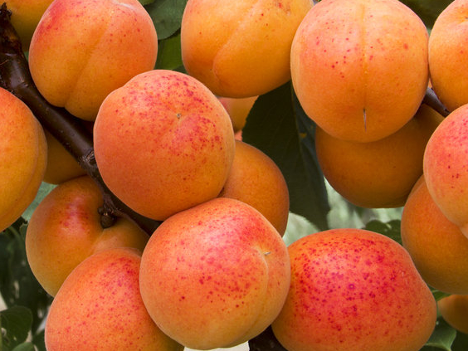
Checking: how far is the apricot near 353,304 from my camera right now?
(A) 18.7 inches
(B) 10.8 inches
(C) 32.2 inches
B
